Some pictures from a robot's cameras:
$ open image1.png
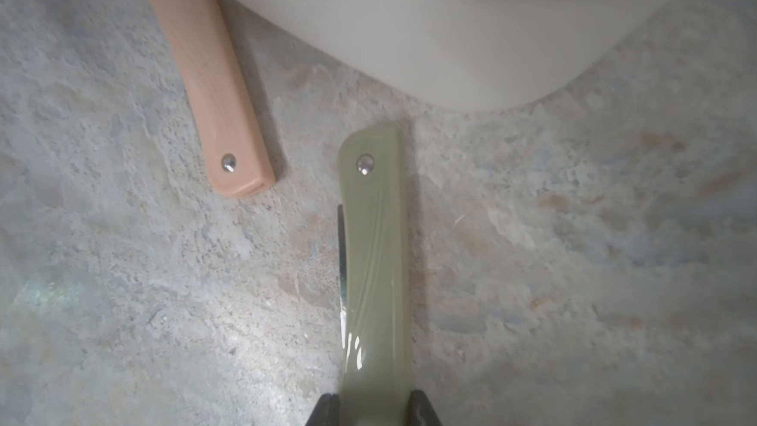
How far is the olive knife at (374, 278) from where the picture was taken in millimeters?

Somewhere near 89 millimetres.

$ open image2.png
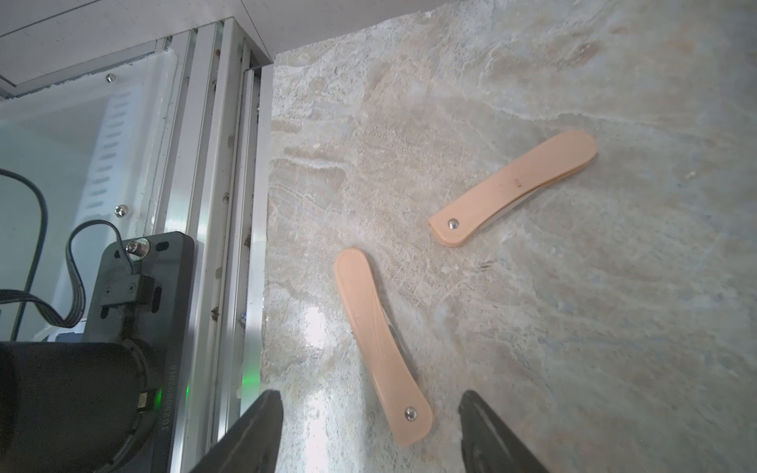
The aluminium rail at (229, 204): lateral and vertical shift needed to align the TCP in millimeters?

Go 112 millimetres left and 22 millimetres up.

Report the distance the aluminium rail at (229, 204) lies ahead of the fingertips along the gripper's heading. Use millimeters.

140 millimetres ahead.

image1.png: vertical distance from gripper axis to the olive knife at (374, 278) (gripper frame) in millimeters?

I'd say 37 millimetres up.

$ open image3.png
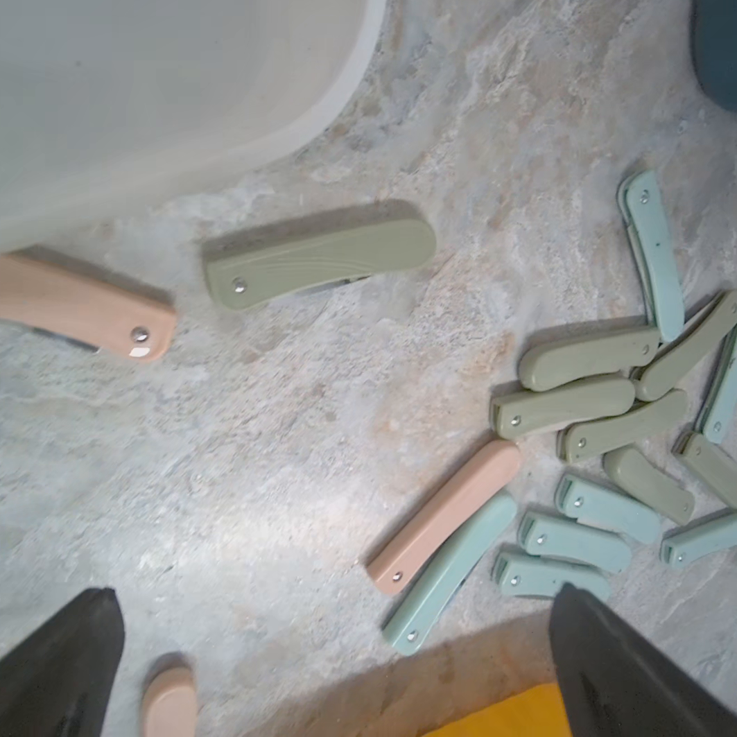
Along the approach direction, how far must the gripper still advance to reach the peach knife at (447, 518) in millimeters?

The peach knife at (447, 518) is 107 millimetres ahead.

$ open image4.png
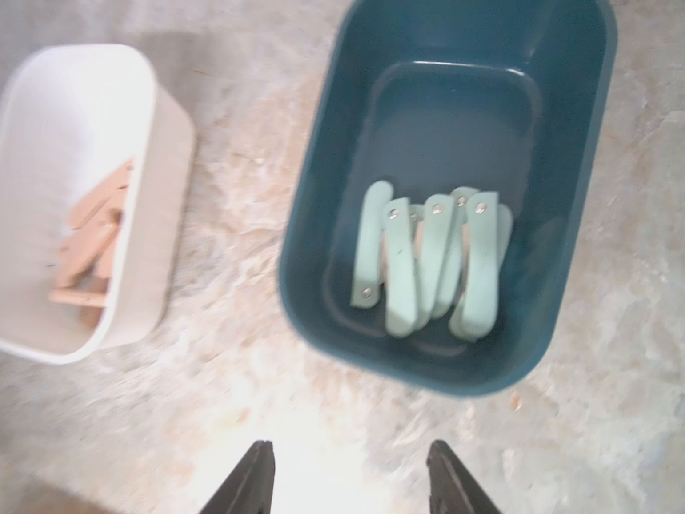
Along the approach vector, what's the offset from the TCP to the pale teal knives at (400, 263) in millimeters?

Around 147 millimetres forward.

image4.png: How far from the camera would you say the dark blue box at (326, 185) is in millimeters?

About 238 millimetres.

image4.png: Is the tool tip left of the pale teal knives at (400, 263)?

yes

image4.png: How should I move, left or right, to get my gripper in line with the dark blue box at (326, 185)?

That's left.

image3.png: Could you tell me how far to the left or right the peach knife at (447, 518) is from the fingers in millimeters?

Roughly 54 millimetres right for the peach knife at (447, 518).

